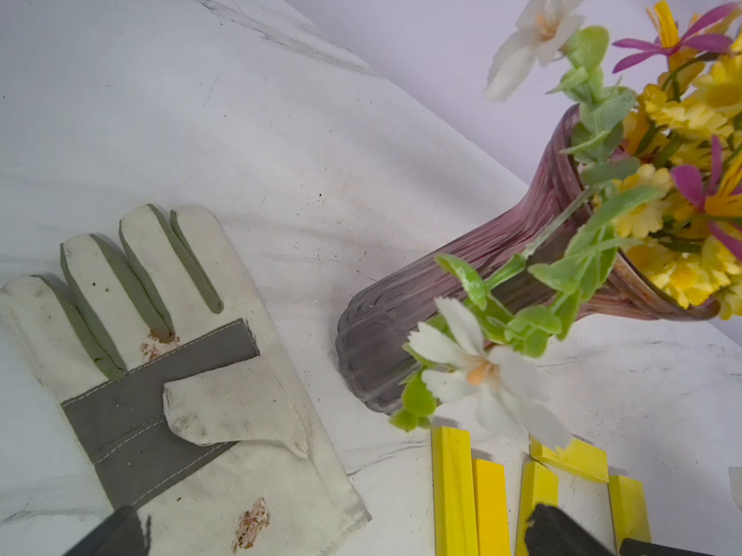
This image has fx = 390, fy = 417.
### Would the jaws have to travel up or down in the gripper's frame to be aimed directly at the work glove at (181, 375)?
down

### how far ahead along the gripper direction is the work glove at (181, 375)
15.2 cm

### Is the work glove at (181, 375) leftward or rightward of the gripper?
left

